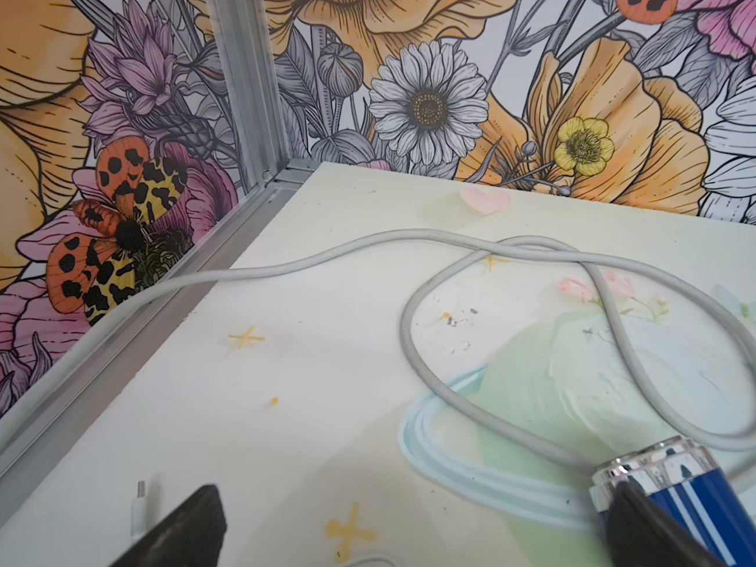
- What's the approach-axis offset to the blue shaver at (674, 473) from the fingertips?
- 1.9 in from the fingertips.
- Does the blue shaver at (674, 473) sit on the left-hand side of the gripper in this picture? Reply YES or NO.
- NO
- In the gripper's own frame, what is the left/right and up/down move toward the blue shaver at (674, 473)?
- It's 4.1 in right and 1.9 in down in the gripper's frame.
